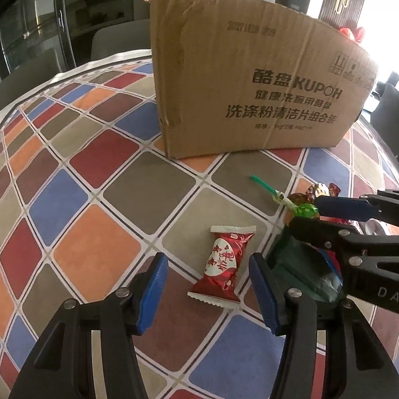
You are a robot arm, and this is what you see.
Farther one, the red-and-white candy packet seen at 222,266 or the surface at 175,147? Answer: The surface at 175,147
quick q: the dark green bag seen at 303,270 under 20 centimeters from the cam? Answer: Yes
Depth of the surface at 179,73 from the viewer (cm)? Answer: About 10.2 centimeters
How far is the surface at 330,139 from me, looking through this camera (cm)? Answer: About 18.9 centimeters
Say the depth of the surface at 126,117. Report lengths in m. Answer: About 0.222 meters
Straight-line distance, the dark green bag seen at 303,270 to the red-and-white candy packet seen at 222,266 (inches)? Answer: About 2.6 inches
